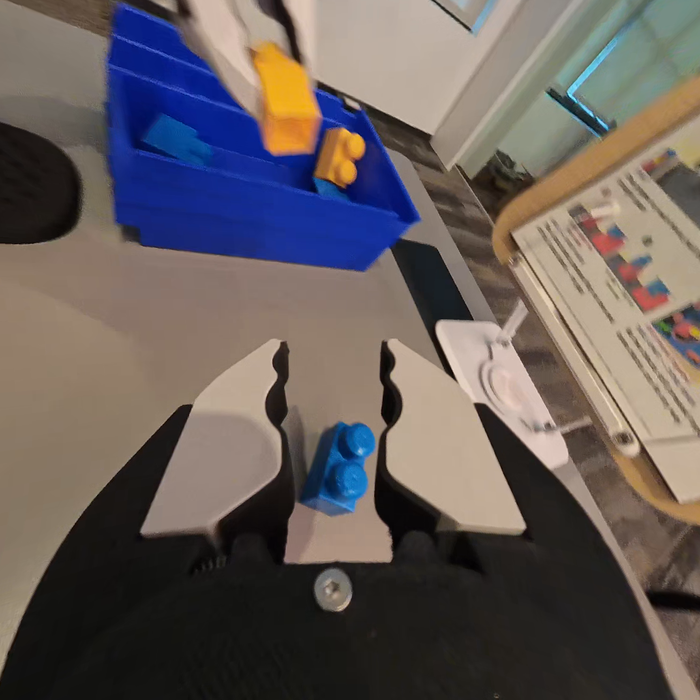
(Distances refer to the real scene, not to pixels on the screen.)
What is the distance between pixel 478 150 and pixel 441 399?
384.8 cm

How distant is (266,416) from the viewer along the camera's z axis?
0.088 m

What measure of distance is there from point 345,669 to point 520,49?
3.621 meters

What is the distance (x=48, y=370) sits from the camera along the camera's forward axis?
22.0 centimetres

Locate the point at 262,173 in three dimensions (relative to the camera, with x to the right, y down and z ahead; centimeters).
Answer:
(-12.1, -23.8, 45.0)

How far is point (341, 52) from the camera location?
243.9 centimetres

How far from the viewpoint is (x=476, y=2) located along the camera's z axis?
2.523 metres

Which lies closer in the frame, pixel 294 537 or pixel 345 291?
pixel 294 537

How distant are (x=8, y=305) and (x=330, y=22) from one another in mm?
2975

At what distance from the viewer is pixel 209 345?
289 millimetres

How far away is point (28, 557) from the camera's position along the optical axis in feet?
0.563

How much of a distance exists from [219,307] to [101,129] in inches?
9.71

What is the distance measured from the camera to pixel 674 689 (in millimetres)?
352

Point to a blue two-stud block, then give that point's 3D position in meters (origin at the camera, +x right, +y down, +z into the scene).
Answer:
[338, 474], at (-0.009, 0.089, 0.228)

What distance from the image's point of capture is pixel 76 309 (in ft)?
0.818

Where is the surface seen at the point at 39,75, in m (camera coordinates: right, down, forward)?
(-0.334, -0.293, 0.349)

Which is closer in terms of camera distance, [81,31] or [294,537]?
[294,537]

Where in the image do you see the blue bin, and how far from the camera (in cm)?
(243,208), 29.5 cm

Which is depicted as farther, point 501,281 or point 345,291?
point 501,281
